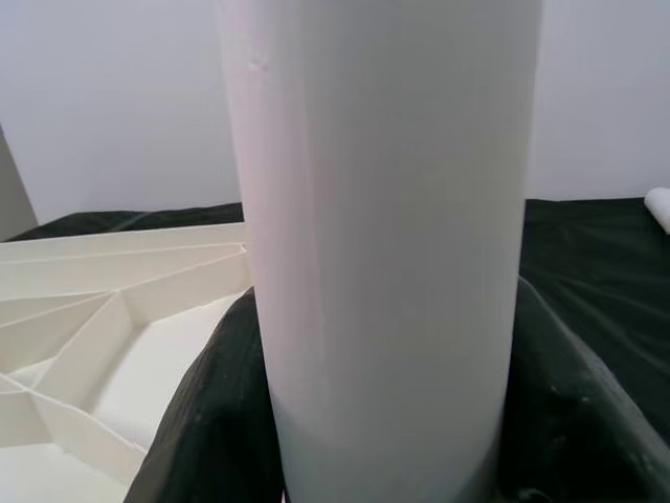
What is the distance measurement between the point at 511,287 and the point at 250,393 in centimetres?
3.8

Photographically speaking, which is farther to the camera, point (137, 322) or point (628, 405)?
point (137, 322)

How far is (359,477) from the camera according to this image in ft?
0.191

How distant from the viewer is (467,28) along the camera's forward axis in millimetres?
46

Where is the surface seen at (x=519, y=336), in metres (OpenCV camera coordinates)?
(0.027, 0.013, 0.062)

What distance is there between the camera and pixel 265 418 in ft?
0.198

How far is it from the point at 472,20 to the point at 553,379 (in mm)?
45

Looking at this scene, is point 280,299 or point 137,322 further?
point 137,322

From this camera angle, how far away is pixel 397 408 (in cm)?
5.5

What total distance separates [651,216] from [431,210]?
51.1 cm

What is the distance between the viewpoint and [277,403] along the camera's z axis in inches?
2.40

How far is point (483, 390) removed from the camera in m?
0.057

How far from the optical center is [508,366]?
0.198ft

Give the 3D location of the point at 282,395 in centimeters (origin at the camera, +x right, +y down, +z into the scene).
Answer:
(-0.8, 2.1, 6.0)

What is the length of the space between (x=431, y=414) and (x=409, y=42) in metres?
0.045

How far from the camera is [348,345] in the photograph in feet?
0.176

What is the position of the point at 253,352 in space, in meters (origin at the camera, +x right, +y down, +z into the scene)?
(-0.012, 0.015, 0.062)

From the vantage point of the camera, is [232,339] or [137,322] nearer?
[232,339]

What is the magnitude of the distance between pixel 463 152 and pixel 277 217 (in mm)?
24

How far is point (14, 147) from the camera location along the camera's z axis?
23.23 inches

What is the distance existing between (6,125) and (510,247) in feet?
2.370
